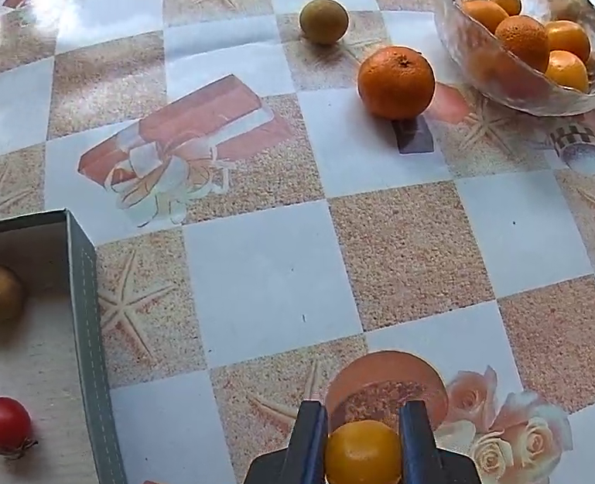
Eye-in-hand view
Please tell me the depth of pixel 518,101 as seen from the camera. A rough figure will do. Estimated at 227 mm.
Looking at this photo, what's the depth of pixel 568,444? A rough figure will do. Approximately 180 mm.
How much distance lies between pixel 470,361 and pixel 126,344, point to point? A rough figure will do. The distance is about 147 mm.
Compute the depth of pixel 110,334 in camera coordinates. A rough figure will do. 186 mm from the camera.
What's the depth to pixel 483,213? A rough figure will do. Pixel 483,213 sits about 223 mm away.
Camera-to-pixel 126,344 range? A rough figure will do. Pixel 126,344 sits about 185 mm away.
